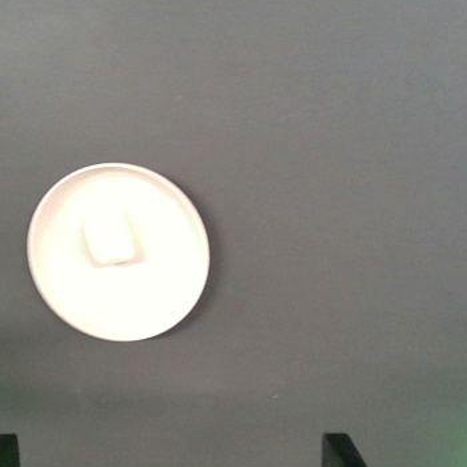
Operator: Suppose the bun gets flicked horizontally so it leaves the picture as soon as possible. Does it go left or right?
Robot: left
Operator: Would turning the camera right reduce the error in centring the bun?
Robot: no
